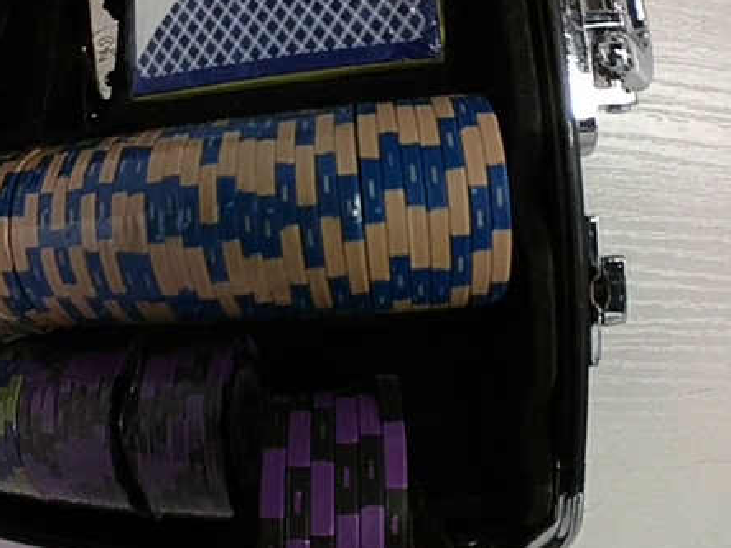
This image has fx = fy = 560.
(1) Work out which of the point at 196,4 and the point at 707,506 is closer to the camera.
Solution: The point at 196,4
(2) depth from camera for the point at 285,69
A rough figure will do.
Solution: 0.10 metres
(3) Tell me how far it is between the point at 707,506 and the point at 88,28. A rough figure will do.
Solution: 0.22 metres
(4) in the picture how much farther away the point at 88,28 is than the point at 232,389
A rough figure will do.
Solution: 0.02 metres
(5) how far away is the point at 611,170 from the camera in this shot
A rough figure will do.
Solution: 0.13 metres
